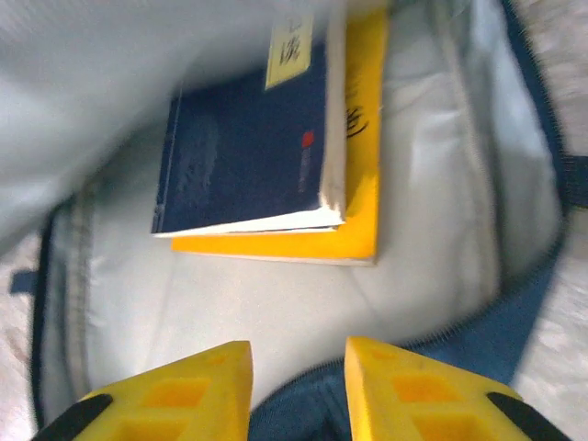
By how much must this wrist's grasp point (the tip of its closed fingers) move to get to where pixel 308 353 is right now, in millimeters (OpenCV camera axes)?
(7, 46, 126)

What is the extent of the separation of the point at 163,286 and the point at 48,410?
0.144 metres

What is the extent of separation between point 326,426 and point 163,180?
0.176 m

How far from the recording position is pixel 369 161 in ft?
0.636

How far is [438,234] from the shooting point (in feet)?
0.657

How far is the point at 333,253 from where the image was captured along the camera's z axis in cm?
19.2

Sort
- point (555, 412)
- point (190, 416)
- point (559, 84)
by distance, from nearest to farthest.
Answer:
point (190, 416) < point (555, 412) < point (559, 84)

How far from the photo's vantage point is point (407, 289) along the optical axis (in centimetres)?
20.2

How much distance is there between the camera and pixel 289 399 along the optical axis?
0.683 feet

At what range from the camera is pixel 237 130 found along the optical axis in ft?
0.689

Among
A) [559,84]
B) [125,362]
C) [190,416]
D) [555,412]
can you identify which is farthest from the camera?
[125,362]

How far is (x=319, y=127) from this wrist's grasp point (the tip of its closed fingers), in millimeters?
121

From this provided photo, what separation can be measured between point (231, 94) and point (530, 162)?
172mm

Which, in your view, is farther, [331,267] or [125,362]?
[125,362]

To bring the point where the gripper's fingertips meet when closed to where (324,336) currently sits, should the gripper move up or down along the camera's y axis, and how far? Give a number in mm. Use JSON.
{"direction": "down", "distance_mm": 35}

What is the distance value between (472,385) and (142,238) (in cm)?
29.3

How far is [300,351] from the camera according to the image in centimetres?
22.1

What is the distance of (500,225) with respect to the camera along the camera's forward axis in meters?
0.188

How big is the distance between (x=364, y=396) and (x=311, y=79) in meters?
0.162

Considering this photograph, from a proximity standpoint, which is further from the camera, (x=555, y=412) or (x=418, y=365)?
(x=555, y=412)

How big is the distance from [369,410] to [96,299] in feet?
1.040

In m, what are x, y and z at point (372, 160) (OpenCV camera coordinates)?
(0.042, -0.033, 0.194)

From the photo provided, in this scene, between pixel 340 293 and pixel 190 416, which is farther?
pixel 340 293

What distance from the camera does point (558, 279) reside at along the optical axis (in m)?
0.172

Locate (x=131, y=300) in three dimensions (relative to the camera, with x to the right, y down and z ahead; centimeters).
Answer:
(-13.6, 6.7, 29.7)

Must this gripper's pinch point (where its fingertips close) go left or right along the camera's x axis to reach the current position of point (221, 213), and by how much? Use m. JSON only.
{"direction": "left", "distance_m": 0.042}

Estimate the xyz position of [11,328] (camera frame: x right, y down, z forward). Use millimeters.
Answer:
(-293, 111, 367)
